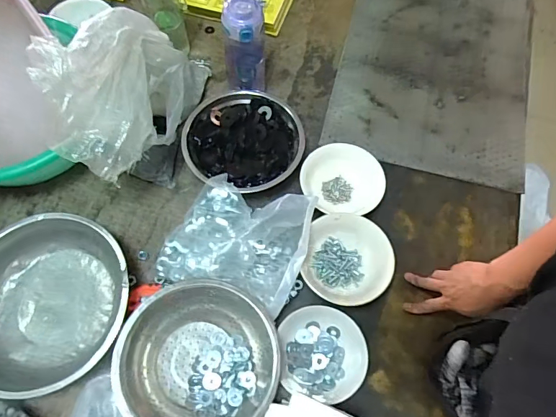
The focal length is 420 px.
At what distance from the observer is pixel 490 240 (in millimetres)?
727

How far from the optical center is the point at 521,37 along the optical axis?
0.95 meters

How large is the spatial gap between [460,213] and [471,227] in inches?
1.27

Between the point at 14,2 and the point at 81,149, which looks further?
the point at 14,2

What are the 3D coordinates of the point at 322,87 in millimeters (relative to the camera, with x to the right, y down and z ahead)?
(93, -254, 870)

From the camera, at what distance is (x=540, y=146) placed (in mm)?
1961

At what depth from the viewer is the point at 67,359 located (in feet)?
2.06

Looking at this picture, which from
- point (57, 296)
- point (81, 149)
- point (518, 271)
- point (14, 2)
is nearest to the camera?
point (518, 271)

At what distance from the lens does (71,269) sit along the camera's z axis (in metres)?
0.69

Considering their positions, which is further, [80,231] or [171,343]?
[80,231]

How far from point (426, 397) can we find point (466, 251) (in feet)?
0.85

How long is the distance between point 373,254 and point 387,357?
0.16m

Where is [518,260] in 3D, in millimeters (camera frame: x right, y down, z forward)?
(282, 61, 488)

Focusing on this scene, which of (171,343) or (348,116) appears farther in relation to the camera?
(348,116)

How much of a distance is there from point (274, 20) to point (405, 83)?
0.32 m

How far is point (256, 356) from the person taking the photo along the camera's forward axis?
23.79 inches

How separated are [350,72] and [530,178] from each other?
95.8 centimetres

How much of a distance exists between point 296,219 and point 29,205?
47.8cm

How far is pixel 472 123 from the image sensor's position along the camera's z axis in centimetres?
83.7

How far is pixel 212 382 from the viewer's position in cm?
58.4

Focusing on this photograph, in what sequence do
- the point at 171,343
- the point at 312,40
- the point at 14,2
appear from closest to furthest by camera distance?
the point at 171,343 < the point at 14,2 < the point at 312,40

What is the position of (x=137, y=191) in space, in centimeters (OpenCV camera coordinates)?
(-25.6, -3.1, 75.7)

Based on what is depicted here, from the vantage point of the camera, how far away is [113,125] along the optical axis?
0.59 m
